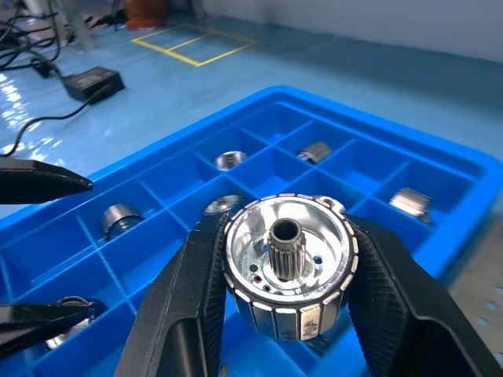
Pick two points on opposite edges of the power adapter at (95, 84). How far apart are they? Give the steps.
Real span ≈ 9.4 cm
Edge pixels: (68, 93), (120, 77)
Span in pixels = √((120 − 68)² + (93 − 77)²) = 54 px
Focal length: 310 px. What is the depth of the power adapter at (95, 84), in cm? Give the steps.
Depth = focal length × real span / span in pixels = 310 × 9.4 / 54 = 54.0 cm
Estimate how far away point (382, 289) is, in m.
0.068
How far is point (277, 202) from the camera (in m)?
0.092
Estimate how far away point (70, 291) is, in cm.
21.1
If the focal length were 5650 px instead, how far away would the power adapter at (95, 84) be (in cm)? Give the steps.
Depth = focal length × real span / span in pixels = 5650 × 9.4 / 54 = 983.5 cm
